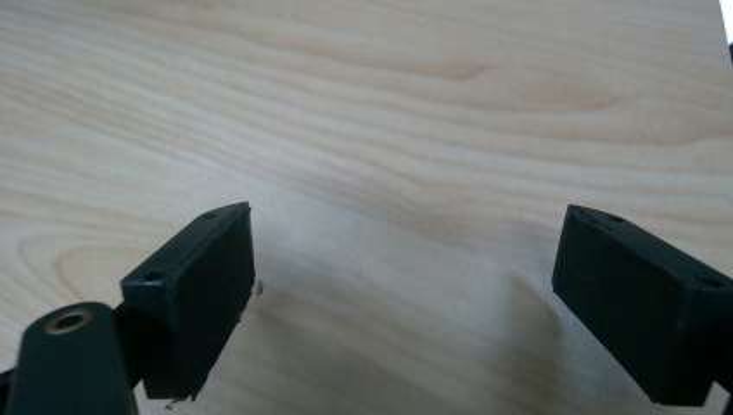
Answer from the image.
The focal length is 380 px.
Which has more distance from the camera: the spot at pixel x=189, y=101 or the spot at pixel x=31, y=223?
a. the spot at pixel x=31, y=223
b. the spot at pixel x=189, y=101
b. the spot at pixel x=189, y=101
Judging from the image, how far is the spot at pixel x=370, y=362 from the spot at pixel x=260, y=70?
a. 52.5 centimetres
b. 12.2 centimetres
c. 19.9 centimetres
d. 32.3 centimetres
b. 12.2 centimetres
Is the spot at pixel x=260, y=70 nearer to the camera than the spot at pixel x=370, y=362, or the other way round?
a. the spot at pixel x=370, y=362
b. the spot at pixel x=260, y=70
a. the spot at pixel x=370, y=362
The spot at pixel x=547, y=280 or the spot at pixel x=173, y=165, farther from camera?
a. the spot at pixel x=173, y=165
b. the spot at pixel x=547, y=280
a. the spot at pixel x=173, y=165
Report the depth value at the spot at pixel x=187, y=140.
a. 13.8 centimetres
b. 26.2 centimetres
c. 3.8 centimetres
d. 7.2 centimetres
a. 13.8 centimetres
